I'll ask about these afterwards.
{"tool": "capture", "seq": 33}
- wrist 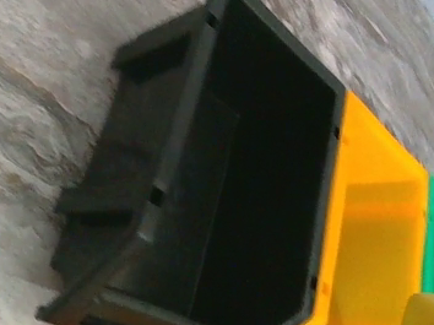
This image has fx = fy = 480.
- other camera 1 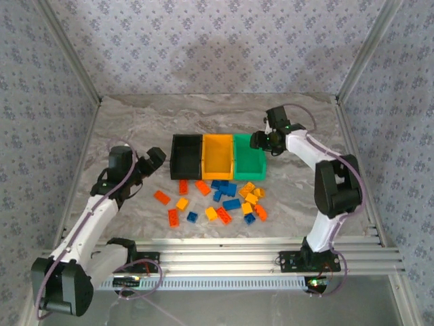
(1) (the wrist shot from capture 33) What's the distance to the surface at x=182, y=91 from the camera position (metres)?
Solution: Approx. 0.207 metres
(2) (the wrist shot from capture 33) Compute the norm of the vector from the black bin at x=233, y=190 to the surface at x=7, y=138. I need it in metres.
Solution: Approx. 0.151 metres
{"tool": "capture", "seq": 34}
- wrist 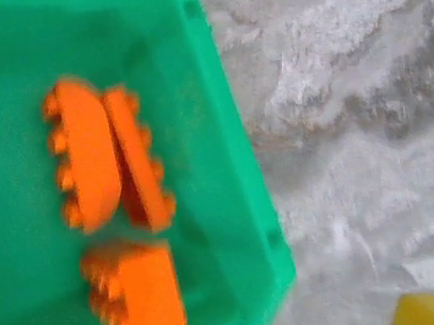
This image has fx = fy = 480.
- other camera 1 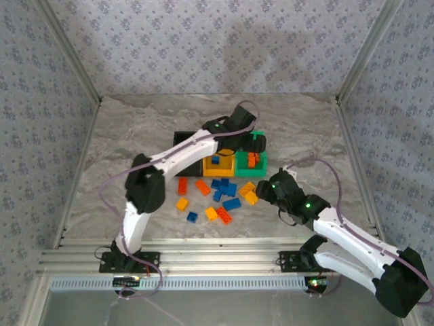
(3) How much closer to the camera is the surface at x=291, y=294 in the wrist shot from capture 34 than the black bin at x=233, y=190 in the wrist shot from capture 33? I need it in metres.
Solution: 0.047 metres
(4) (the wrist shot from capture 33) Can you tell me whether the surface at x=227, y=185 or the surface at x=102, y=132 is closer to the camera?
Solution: The surface at x=102, y=132
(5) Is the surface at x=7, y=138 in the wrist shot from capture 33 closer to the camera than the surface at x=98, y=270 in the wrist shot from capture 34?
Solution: No
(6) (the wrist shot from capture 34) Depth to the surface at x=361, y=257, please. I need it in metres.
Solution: Approx. 0.297 metres
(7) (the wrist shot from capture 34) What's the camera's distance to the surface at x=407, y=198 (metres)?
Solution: Approx. 0.316 metres
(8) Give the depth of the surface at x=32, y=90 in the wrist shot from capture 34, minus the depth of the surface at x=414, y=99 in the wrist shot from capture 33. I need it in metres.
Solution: -0.364 metres
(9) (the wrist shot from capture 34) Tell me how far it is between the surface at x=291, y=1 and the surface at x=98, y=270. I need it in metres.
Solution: Approx. 0.194 metres
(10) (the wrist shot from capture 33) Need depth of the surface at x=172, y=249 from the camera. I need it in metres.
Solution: Approx. 0.291 metres
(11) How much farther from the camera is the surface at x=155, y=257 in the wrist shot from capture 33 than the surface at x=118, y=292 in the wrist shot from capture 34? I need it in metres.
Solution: 0.111 metres
